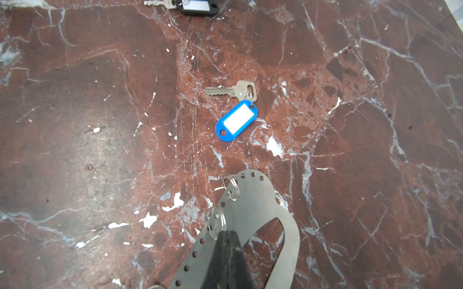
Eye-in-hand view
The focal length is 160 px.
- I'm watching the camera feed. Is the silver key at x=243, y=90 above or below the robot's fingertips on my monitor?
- Above.
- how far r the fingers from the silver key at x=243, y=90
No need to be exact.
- Roughly 13 centimetres.
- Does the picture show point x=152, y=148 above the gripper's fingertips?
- Yes.
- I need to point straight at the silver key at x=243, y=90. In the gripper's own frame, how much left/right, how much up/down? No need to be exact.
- Right 2 centimetres; up 6 centimetres.
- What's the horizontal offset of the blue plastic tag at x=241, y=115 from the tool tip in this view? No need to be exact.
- Right 2 centimetres.
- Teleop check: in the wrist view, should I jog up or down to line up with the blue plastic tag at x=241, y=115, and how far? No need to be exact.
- Up 4 centimetres.
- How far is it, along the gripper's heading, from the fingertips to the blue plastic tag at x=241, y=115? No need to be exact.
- Roughly 9 centimetres.
